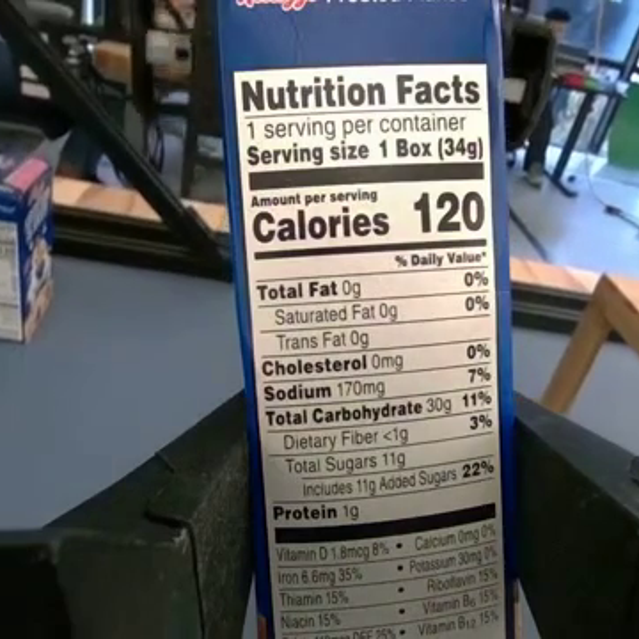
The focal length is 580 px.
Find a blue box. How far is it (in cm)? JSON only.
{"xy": [2, 194], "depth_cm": 36.1}
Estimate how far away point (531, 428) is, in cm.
8.4
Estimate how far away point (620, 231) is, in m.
3.372
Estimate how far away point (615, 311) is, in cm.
32.0
